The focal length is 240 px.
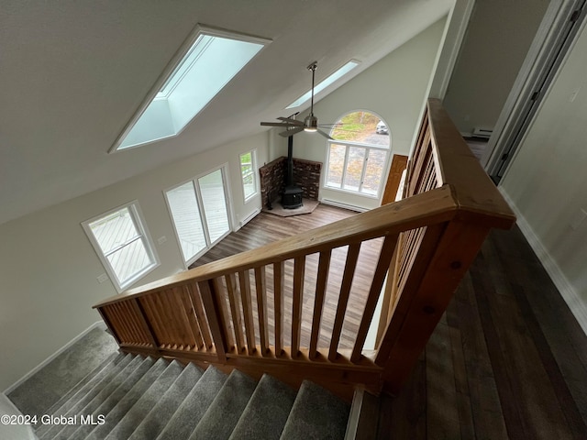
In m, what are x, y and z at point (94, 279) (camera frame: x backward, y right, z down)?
(-3.44, -2.87, 0.86)

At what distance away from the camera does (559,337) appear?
1.28 metres

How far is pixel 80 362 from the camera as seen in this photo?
3209 mm

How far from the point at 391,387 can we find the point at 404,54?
6246mm

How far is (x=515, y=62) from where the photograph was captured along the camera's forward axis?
355 cm

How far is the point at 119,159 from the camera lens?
2529 mm

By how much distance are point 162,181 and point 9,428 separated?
10.4 feet

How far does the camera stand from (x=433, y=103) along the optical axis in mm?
2113

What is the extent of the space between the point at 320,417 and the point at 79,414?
2295 mm

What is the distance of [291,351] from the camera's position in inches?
50.1

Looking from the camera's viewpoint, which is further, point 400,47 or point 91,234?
point 400,47

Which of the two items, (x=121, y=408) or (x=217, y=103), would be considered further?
(x=217, y=103)

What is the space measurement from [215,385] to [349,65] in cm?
534

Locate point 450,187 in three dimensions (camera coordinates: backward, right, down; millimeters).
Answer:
(-629, 417, -86)

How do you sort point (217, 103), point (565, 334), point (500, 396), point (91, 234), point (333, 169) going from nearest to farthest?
point (500, 396) → point (565, 334) → point (217, 103) → point (91, 234) → point (333, 169)

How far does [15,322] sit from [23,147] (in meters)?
2.58

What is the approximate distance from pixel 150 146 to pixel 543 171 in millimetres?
3713

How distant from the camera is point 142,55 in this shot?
1354 mm

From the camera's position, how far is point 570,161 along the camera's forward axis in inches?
65.2

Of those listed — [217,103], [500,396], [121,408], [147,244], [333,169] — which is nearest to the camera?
[500,396]

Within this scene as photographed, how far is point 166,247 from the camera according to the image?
173 inches

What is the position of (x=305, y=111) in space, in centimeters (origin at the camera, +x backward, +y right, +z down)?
(-670, 35, -307)

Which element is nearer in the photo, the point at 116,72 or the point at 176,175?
the point at 116,72
